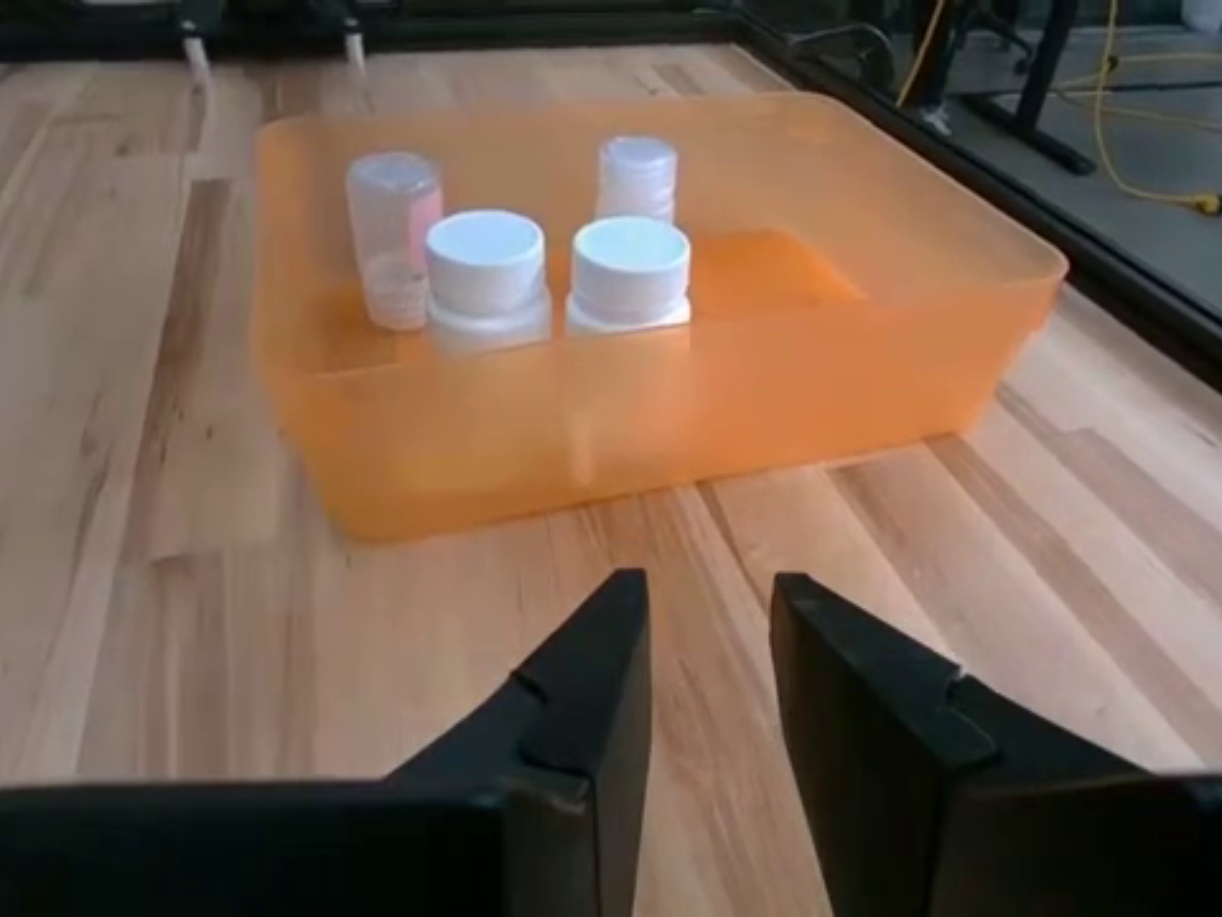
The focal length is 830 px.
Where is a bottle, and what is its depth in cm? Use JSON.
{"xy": [393, 182], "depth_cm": 29.4}
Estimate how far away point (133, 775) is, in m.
0.191
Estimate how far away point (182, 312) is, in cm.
33.8
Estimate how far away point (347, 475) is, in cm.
22.5
